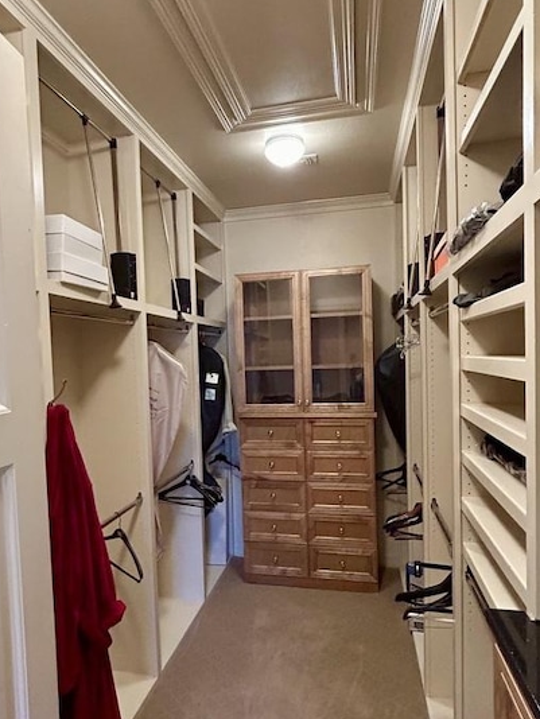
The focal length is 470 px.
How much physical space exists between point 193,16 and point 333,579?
308 centimetres

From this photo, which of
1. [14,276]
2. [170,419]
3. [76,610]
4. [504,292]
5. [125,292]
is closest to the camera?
[14,276]

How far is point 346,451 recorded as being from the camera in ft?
10.2

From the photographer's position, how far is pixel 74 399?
2242 millimetres

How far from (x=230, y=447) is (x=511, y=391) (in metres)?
2.39

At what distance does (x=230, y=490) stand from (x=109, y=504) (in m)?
1.53

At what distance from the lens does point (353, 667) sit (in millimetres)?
2330

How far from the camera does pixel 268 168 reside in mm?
2900

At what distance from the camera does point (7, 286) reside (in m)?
0.79

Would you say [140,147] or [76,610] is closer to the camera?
[76,610]

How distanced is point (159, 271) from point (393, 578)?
257cm

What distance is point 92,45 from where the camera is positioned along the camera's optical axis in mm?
1671

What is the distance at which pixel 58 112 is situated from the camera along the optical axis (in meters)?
1.94

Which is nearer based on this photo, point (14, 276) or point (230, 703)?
point (14, 276)

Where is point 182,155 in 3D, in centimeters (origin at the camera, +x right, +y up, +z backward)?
(-49, 111, -263)

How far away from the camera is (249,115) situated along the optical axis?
7.42 ft

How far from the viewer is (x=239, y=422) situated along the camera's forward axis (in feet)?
10.6

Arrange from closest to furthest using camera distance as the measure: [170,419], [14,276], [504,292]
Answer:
1. [14,276]
2. [504,292]
3. [170,419]

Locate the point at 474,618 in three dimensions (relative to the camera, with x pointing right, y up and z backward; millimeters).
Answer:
(610, -784, -1417)

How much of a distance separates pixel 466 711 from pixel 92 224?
2.34 meters

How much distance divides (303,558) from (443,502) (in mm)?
1518

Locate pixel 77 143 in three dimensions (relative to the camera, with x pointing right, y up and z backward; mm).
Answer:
(-899, 992, -2186)

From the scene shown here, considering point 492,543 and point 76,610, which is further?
point 76,610
